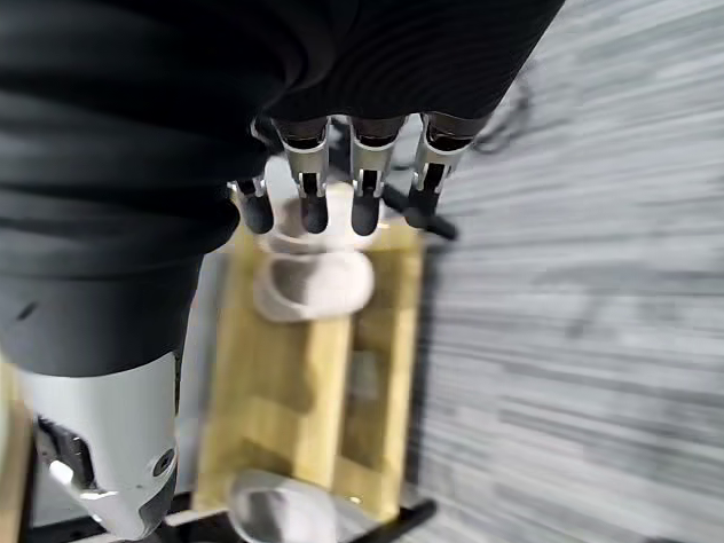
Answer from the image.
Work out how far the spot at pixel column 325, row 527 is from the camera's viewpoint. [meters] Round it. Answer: About 0.48 m
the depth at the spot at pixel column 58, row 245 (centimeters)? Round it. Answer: About 5 cm
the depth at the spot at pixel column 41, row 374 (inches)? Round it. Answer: About 2 in
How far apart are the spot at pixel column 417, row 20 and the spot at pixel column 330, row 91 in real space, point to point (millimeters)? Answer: About 23 mm
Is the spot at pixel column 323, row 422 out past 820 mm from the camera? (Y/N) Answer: N
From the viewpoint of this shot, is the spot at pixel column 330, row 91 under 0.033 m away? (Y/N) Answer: N
